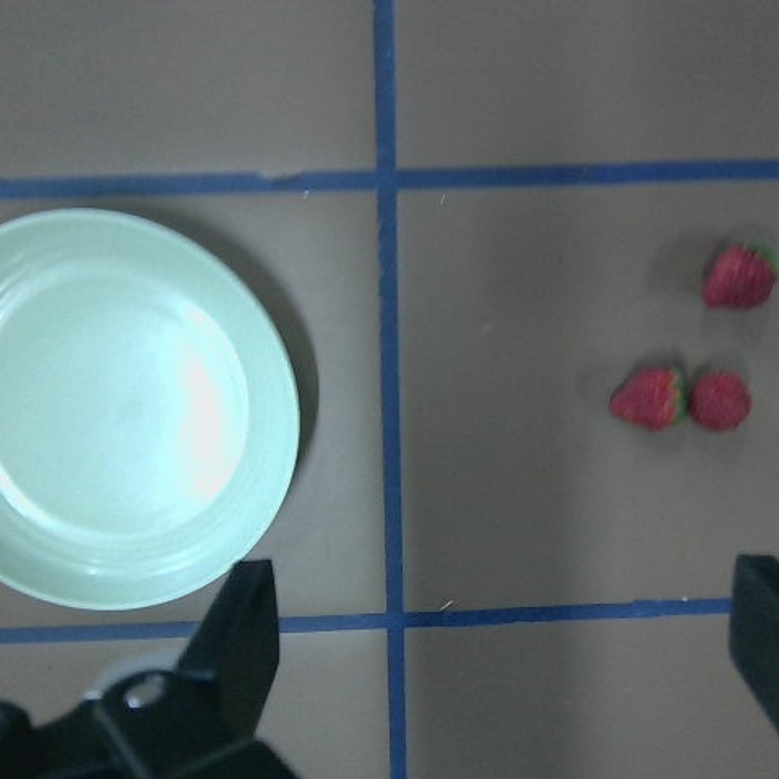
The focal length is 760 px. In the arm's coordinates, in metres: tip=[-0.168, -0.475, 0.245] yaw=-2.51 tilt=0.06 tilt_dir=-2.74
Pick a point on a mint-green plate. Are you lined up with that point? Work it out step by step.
Mint-green plate: pixel (103, 406)
Where the gripper would land: (454, 358)
Gap right in the image ~ -0.183 m
Gap up in the image ~ -0.021 m
Image right, in the arm's axes = (cos(yaw), sin(yaw)) = (cos(-2.51), sin(-2.51)) = (-0.807, -0.590)
Image up, in the arm's axes = (-sin(yaw), cos(yaw)) = (0.590, -0.807)
Move = gap right * image right + gap up * image up = -0.183 * (-0.807, -0.590) + (-0.021) * (0.590, -0.807) = (0.135, 0.125) m
New position = tip + move = (-0.168, -0.475) + (0.135, 0.125) = (-0.033, -0.350) m
Distance to move = sqrt(0.135**2 + 0.125**2) = 0.184 m
Lined up (within 0.02 m)? 0.184 >= 0.02, so no
